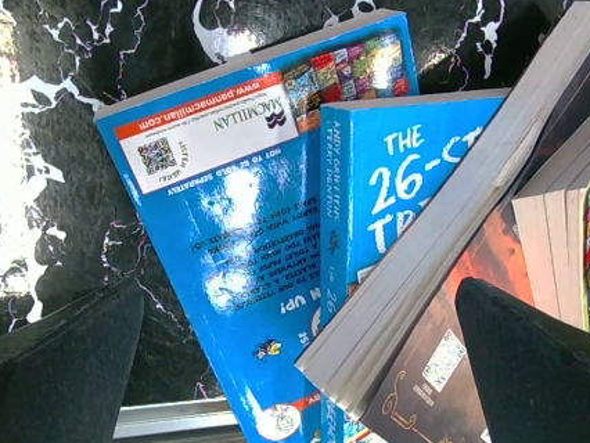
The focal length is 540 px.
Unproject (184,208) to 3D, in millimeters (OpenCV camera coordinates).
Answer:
(-45, -5, 221)

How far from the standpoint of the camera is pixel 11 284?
235 mm

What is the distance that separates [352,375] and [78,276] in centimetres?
12.9

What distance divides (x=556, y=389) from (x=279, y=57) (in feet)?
0.52

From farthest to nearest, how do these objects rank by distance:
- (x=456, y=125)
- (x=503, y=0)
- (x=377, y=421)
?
(x=503, y=0)
(x=456, y=125)
(x=377, y=421)

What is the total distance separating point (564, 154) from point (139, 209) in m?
0.17

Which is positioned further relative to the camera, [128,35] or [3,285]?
[3,285]

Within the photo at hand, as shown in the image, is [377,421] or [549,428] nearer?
[549,428]

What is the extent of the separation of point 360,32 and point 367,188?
0.06 m

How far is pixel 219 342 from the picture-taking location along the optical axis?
9.78 inches

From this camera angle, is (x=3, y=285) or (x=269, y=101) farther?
(x=3, y=285)

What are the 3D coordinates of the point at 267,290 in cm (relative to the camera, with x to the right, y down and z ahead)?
(-1.2, 3.1, 24.6)

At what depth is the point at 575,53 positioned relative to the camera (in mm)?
222

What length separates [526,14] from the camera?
25.7cm

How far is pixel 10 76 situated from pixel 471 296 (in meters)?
0.18

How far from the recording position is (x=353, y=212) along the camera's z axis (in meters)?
0.21

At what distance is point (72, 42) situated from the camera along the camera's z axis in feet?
0.68

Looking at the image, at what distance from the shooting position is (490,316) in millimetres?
124

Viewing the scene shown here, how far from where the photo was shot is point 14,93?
0.21 meters

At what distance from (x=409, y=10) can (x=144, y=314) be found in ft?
0.61

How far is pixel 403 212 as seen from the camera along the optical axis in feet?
0.72

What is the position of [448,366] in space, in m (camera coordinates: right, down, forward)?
(0.062, 0.059, 0.218)

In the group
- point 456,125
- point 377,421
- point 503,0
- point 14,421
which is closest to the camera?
point 14,421
